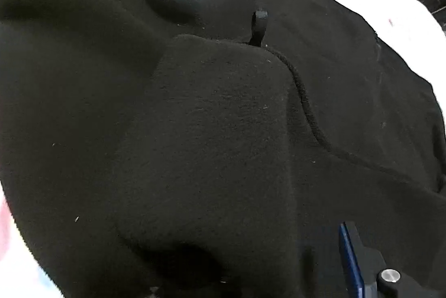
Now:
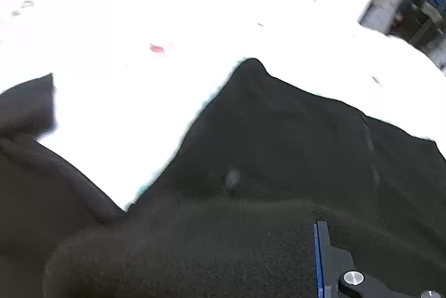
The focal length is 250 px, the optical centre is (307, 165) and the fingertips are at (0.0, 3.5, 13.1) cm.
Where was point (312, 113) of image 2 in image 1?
[336, 18]
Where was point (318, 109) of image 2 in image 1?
[342, 16]
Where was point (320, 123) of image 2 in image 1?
[342, 26]
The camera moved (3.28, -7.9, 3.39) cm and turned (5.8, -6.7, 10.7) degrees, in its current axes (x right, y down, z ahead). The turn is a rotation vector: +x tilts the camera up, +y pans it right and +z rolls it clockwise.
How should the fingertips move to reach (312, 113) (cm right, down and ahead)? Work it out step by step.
Match in image 1: (336, 18)
Lens distortion: too large to triangulate
Depth ≈ 25.4 cm
Right of the camera = (x − centre x) × depth ÷ focal length = (312 − 307) × 25.4 ÷ 250 = 0.5 cm
Down from the camera = (y − centre y) × depth ÷ focal length = (113 − 165) × 25.4 ÷ 250 = -5.3 cm
Offset = (right, down, depth) − fingertips = (0.5, -5.3, 25.4) − (0.0, 3.5, 13.1) = (0.5, -8.8, 12.3) cm
Is that point where the fingertips would close? no
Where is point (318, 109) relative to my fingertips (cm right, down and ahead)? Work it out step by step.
Match in image 1: (342, 16)
Lens distortion: too large to triangulate
Depth ≈ 26.0 cm
Right of the camera ≈ 1.2 cm
Down from the camera ≈ -6.0 cm
Offset = (right, down, depth) − fingertips = (1.2, -6.0, 26.0) − (0.0, 3.5, 13.1) = (1.2, -9.5, 12.9) cm
Is that point where the fingertips would close? no
